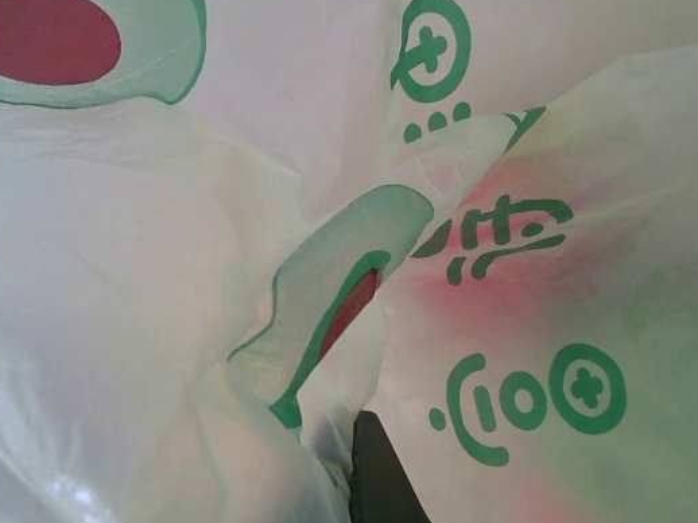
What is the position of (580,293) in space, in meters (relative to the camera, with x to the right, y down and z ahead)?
(0.085, 0.012, 0.194)

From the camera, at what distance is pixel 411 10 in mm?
220

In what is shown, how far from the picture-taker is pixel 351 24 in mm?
241

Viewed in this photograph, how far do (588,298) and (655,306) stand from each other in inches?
0.86

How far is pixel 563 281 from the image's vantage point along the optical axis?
0.197 metres

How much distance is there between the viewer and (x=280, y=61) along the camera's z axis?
0.890ft

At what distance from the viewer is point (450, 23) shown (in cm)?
21.0

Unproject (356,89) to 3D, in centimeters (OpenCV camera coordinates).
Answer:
(0.4, -8.0, 24.5)

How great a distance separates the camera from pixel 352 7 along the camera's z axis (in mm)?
239

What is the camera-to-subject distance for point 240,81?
28.2 centimetres

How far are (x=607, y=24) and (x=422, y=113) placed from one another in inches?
3.01

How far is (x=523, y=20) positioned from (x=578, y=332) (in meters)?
0.116

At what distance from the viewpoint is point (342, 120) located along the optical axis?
25.6 centimetres

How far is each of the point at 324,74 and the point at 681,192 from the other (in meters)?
0.164

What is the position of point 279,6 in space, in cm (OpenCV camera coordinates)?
(-3.5, -13.0, 26.8)

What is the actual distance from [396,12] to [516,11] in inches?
2.13

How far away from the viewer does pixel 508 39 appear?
0.196 metres
